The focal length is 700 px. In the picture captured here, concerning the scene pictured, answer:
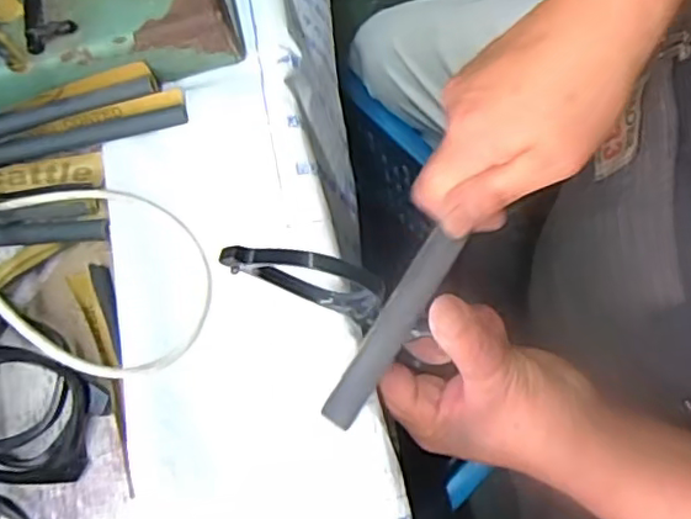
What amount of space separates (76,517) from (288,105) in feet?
0.661

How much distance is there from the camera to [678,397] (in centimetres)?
33.7

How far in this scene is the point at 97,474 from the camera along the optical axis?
0.305 meters

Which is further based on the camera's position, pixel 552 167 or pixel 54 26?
pixel 54 26

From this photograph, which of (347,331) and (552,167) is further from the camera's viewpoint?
(347,331)

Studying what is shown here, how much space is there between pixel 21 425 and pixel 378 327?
0.526 ft

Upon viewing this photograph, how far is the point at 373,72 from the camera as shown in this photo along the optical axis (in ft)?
2.158

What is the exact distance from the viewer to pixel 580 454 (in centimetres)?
30.9

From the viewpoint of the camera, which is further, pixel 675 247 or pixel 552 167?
pixel 675 247

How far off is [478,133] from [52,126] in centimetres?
20.1

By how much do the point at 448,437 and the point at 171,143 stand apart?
187mm

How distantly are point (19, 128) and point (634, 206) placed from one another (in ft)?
1.000

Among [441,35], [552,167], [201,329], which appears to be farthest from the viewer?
[441,35]

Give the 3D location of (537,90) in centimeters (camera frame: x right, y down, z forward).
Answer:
(7.3, -6.4, 26.2)

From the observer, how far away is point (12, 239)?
1.081 ft

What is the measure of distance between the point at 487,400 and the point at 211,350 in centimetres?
12.1

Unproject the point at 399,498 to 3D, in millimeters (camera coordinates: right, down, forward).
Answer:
(22, 96, 291)

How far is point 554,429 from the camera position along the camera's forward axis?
1.008 ft

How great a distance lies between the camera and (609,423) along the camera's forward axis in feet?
1.035

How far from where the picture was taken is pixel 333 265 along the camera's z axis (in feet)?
0.835

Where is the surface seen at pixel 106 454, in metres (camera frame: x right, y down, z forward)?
(-0.101, 0.082, 0.308)

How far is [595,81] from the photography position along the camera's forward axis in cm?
25.6

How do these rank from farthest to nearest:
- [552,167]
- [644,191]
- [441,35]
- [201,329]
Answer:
1. [441,35]
2. [644,191]
3. [201,329]
4. [552,167]
